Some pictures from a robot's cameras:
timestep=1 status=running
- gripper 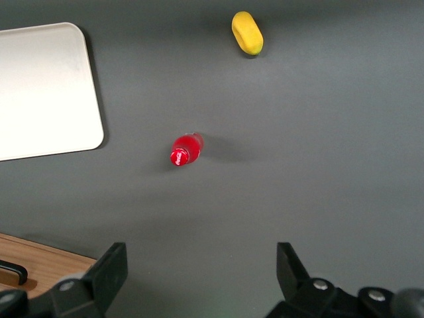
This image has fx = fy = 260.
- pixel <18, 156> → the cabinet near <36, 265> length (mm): 252
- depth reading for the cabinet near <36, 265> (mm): 561
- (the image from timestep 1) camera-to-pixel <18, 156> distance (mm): 588
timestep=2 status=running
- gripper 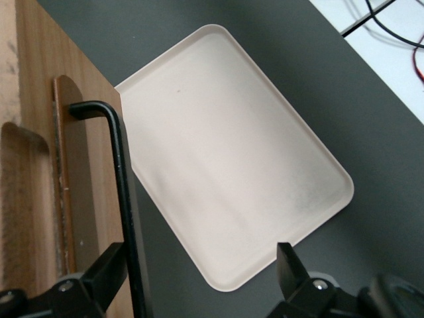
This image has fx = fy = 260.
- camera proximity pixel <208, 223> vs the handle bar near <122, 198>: handle bar near <122, 198>
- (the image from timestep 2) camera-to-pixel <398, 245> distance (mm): 375
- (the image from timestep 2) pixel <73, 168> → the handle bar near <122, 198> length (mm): 37
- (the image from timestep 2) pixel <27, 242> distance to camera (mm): 121
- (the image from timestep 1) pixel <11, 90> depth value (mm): 563
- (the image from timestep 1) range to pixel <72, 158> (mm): 590
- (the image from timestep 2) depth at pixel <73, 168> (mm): 151
